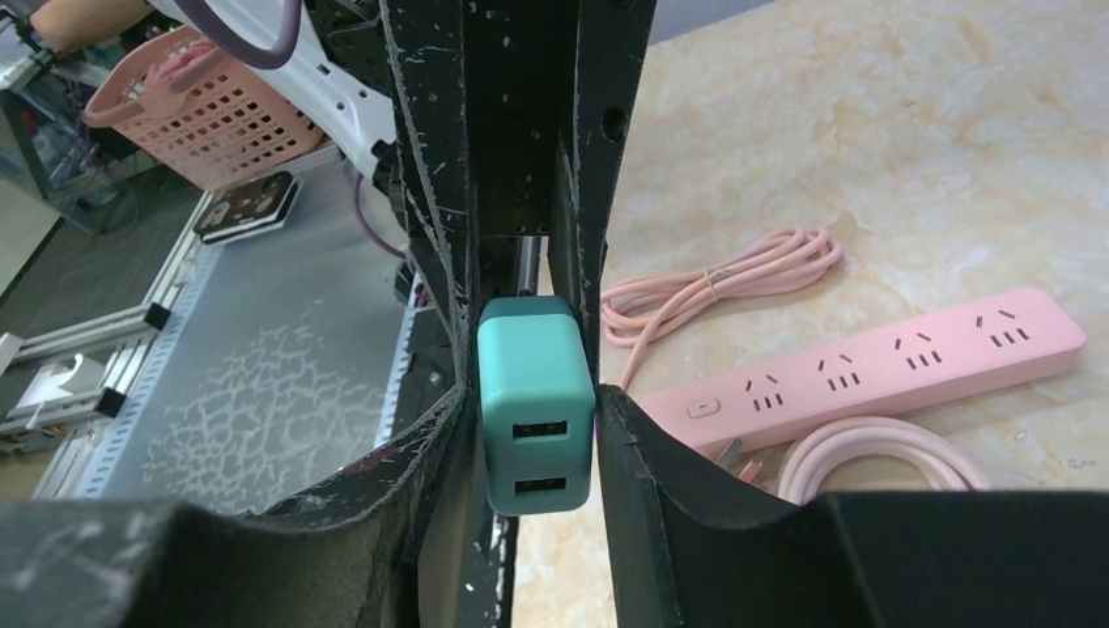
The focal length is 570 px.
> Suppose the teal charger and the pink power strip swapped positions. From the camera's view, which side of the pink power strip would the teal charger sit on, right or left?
right
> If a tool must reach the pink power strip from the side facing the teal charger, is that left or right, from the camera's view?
left
